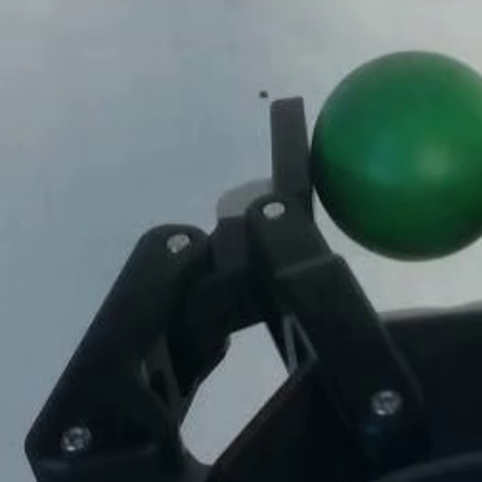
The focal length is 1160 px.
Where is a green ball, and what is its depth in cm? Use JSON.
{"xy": [414, 155], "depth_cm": 19.5}
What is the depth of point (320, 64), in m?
0.369
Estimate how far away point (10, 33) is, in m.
0.369
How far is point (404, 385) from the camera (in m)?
0.137
